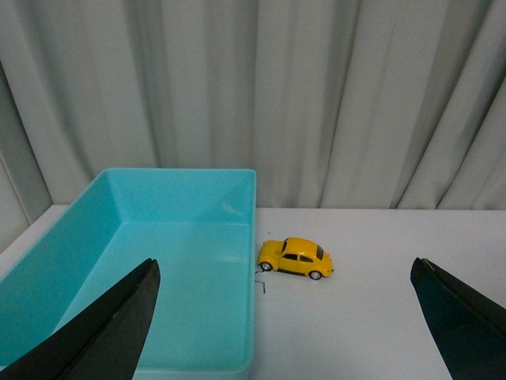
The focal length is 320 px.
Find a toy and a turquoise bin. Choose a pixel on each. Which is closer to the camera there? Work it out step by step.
Toy: at (299, 256), depth ≈ 43.2 cm
Turquoise bin: at (185, 218), depth ≈ 53.8 cm
Compare the depths: 43.2 < 53.8
Closer to the camera: toy
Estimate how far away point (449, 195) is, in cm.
58.1
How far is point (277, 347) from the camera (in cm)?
35.8
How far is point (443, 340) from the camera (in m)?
0.086
